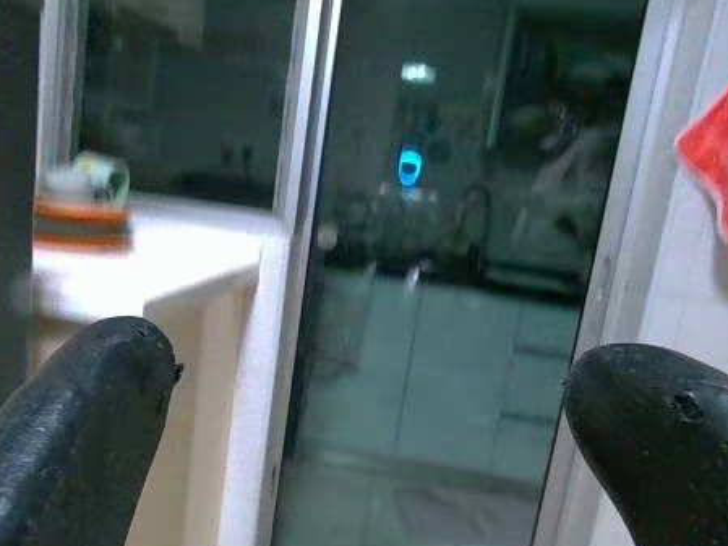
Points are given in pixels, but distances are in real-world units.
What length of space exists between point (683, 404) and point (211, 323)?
0.884 meters

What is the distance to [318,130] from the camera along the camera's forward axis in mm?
1192

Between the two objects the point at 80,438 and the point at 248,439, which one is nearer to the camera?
the point at 80,438

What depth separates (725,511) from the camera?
7.0cm

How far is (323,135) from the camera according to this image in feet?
4.029

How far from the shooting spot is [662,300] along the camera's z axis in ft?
3.377

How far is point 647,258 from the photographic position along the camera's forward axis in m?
1.075

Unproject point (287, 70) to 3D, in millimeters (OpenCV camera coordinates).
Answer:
(-139, -362, 1181)

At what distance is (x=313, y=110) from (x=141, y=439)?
114.5cm

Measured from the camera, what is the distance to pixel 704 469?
0.073m

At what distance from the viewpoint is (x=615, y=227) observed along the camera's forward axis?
113.1cm

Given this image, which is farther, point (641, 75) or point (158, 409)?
point (641, 75)

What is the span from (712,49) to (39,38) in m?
0.912

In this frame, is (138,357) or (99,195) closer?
(138,357)

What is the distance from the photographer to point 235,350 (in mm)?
1044

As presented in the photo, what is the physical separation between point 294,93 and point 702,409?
116.5 centimetres

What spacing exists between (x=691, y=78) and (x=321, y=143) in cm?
60.3

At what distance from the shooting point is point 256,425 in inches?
45.33

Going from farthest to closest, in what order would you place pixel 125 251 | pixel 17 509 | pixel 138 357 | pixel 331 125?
1. pixel 331 125
2. pixel 125 251
3. pixel 138 357
4. pixel 17 509

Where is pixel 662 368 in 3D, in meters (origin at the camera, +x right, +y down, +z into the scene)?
(0.039, 0.013, 0.088)

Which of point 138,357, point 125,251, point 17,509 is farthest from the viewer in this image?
point 125,251

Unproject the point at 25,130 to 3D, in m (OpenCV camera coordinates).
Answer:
(-0.277, -0.116, 0.520)

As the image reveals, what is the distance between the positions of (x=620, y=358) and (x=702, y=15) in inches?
43.90
